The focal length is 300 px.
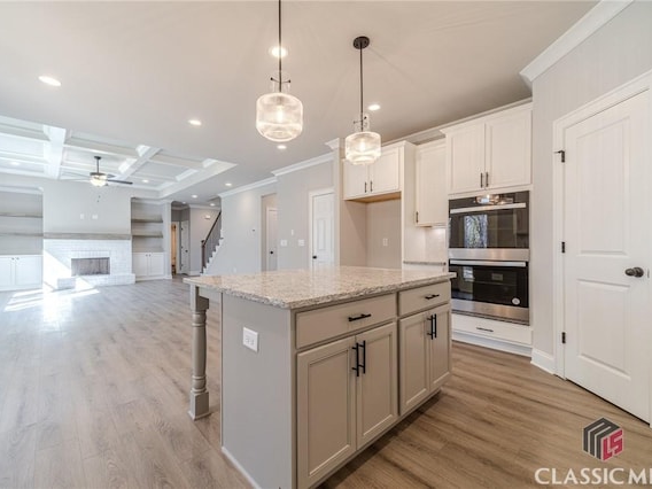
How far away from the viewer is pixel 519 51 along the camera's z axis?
8.55 ft

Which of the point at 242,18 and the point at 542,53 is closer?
the point at 242,18

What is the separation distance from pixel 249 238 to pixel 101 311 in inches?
142

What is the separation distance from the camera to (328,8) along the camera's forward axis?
2024 millimetres

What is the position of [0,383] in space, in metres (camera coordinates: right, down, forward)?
(-2.74, 1.17, 2.36)

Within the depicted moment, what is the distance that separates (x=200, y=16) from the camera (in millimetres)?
2052

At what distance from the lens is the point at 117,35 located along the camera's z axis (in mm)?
2182

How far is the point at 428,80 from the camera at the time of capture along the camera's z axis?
3006 millimetres

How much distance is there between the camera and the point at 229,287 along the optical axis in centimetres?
148

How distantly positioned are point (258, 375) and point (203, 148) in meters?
4.50

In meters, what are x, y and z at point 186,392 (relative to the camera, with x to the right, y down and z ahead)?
(-1.12, 1.18, 2.32)

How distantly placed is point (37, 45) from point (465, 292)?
15.1ft

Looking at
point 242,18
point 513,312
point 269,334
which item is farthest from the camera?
point 513,312

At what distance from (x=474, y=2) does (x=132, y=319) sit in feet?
18.2

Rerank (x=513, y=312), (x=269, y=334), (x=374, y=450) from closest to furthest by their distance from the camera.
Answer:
(x=269, y=334), (x=374, y=450), (x=513, y=312)

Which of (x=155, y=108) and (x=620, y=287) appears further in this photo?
(x=155, y=108)

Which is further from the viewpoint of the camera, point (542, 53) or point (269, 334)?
point (542, 53)

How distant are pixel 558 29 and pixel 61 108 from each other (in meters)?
4.89

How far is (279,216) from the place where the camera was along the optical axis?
20.6 feet

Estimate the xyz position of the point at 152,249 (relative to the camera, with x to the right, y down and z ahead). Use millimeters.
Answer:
(-6144, 182, 10171)

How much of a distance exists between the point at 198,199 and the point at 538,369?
9.78m

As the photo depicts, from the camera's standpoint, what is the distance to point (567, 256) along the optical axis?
2.61 meters

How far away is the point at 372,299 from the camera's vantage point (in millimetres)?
1611
